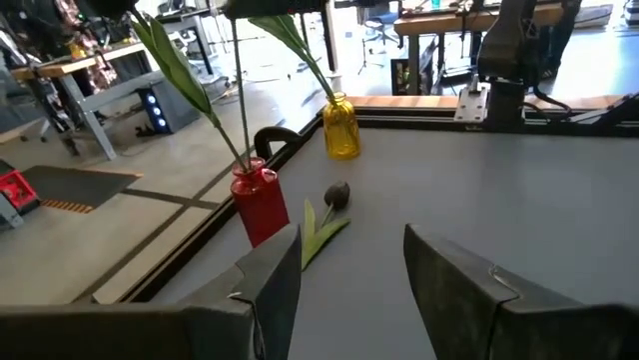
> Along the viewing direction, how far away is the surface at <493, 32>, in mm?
The camera is 517 millimetres from the surface at <493, 32>.
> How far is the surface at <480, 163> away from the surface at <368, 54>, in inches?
145.2 inches
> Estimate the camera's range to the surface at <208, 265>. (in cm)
The depth is 41.4 centimetres.
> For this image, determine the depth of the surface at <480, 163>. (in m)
0.506 metres or so.
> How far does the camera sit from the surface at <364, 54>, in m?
Roughly 3.843 metres from the viewpoint.
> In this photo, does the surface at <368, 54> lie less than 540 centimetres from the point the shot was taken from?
Yes
